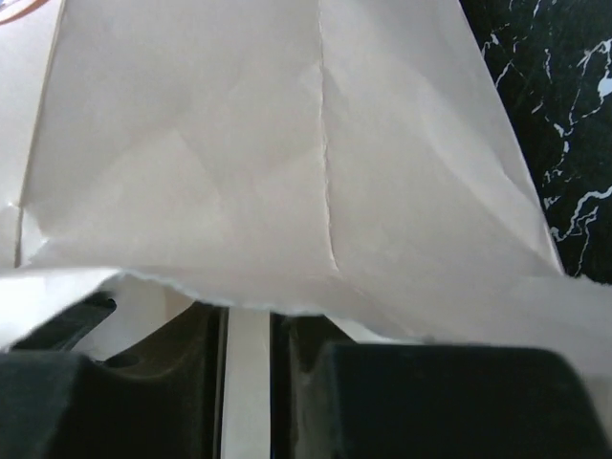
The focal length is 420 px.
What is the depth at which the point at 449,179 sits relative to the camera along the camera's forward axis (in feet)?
0.553

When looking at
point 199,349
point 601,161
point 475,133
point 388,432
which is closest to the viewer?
point 388,432

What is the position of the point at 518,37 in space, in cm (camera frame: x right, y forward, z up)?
(8.4, 17.0, 7.6)

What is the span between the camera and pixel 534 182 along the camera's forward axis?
0.165 m

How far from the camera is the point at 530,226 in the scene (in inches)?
6.36

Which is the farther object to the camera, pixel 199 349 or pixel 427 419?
pixel 199 349

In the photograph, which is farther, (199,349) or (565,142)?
(565,142)

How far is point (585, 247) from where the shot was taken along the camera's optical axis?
5.89 inches

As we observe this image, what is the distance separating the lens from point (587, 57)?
148 mm

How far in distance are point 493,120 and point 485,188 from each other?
0.094ft

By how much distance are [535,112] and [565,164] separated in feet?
0.080

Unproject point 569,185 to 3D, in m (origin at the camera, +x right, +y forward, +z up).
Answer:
(0.094, 0.154, 0.016)

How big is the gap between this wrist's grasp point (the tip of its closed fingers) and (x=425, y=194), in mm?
77

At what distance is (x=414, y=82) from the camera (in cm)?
17.5

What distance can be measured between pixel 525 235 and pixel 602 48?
6.7cm

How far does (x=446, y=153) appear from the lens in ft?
0.556

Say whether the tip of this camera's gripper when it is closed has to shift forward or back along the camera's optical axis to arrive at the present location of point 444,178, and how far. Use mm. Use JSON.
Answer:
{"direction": "forward", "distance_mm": 21}

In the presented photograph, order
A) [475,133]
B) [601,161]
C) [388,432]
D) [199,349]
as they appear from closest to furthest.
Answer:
[388,432] → [199,349] → [601,161] → [475,133]

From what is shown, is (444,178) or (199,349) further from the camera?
(444,178)

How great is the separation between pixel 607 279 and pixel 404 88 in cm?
10.1

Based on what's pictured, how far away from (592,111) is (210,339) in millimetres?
147

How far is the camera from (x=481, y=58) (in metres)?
0.182

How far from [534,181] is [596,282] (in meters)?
0.042

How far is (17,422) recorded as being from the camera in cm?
2.9

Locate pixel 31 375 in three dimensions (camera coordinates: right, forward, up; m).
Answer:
(-0.022, 0.031, -0.012)

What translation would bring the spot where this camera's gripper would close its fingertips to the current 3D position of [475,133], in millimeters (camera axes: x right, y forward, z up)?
(85, 20, 56)
